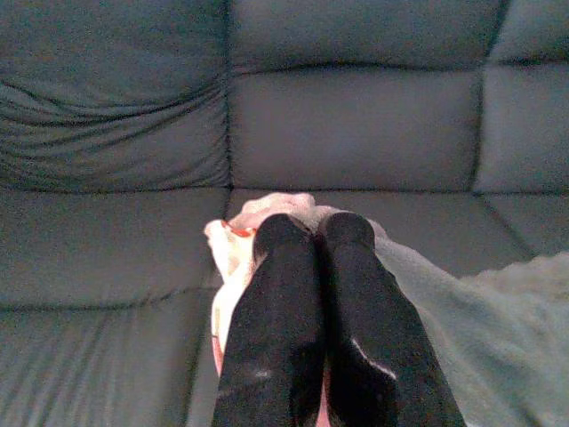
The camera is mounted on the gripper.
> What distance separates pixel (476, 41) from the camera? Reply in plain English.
Relative to the camera, pixel (476, 41) sits at a depth of 73.1 cm.
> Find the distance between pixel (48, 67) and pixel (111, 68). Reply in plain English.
The straight-line distance between pixel (48, 67) and pixel (111, 68) is 11.1 cm.
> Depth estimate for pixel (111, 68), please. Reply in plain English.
The distance between the lens and pixel (111, 68) is 67.0 cm.
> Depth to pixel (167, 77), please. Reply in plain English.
The camera is separated from pixel (167, 77) by 70.7 cm.
